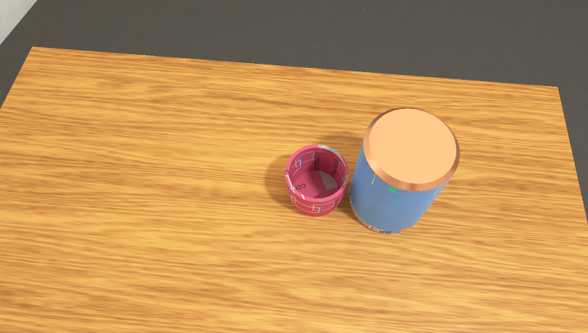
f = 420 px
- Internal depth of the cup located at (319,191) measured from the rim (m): 0.042 meters
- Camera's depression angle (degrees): 63°
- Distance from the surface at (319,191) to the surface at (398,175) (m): 0.121 meters
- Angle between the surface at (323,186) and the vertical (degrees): 90°
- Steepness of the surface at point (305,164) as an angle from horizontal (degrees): 85°
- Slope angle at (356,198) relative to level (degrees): 90°
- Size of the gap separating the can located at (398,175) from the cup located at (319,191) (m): 0.005 meters
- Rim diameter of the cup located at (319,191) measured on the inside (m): 0.051 meters
